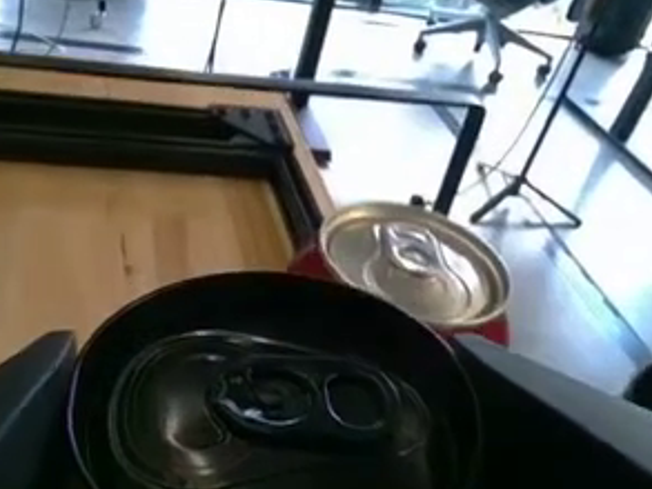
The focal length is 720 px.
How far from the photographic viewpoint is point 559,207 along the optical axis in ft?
8.421

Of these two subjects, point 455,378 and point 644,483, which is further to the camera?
point 455,378

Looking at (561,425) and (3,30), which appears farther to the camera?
(3,30)

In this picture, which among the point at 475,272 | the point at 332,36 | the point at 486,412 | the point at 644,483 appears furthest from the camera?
the point at 332,36

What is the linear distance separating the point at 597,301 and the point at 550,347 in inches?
12.53

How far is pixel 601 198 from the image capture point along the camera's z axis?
271.3 centimetres

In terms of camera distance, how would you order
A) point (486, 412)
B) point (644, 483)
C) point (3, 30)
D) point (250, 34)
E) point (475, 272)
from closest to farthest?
point (644, 483)
point (486, 412)
point (475, 272)
point (3, 30)
point (250, 34)

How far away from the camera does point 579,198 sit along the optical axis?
8.756ft

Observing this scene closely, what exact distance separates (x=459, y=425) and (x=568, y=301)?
2.124 m

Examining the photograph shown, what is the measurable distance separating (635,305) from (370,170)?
874 millimetres

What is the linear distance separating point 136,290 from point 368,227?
0.789 feet

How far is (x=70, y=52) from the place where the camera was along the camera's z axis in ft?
8.391

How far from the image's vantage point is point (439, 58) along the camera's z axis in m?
3.462

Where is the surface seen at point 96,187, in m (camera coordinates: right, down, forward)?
(-0.161, -0.040, 0.487)

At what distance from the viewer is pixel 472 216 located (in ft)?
7.732

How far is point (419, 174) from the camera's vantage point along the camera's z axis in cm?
252.3

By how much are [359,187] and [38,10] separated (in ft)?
5.127

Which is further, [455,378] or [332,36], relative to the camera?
[332,36]

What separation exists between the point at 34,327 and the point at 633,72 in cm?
372.9

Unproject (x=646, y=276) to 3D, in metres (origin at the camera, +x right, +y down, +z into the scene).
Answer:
(0.951, 0.097, 2.345)

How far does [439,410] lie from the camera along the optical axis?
10.1 cm

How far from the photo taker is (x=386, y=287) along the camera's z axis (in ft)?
0.625

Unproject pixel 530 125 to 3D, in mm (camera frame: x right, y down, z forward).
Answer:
(796, -475, 3022)
